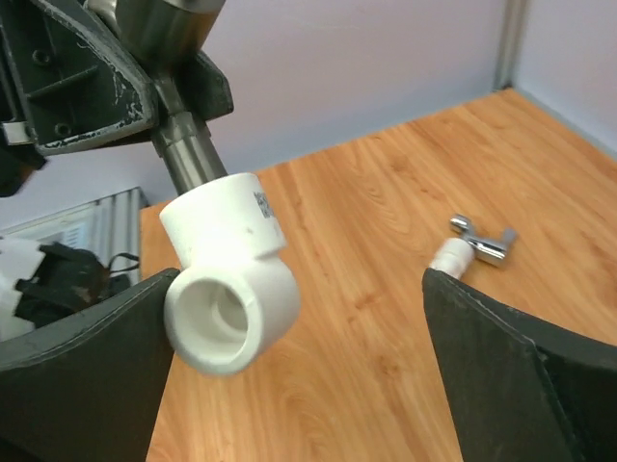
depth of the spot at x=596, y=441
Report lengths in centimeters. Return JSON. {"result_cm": 6.2}
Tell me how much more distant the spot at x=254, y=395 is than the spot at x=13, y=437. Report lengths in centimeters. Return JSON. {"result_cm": 38.6}
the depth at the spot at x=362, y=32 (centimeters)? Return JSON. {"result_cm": 67.1}
